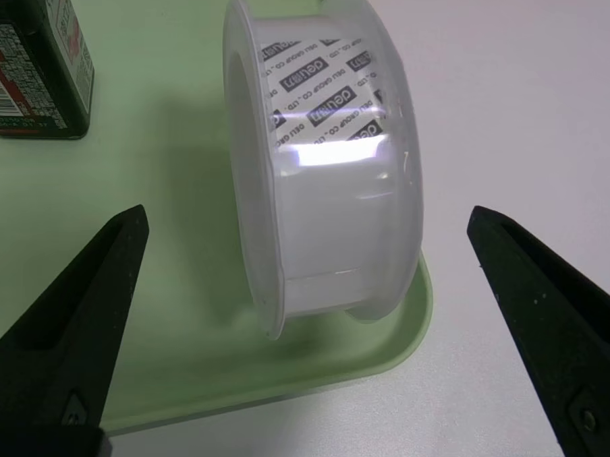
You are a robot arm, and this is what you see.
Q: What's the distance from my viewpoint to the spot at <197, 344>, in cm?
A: 17.0
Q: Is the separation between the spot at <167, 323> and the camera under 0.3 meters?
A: Yes
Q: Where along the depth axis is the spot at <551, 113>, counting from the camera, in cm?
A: 25.6
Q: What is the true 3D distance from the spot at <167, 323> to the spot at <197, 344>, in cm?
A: 1.5
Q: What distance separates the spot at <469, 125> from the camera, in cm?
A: 24.1
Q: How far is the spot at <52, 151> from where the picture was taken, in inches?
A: 7.3
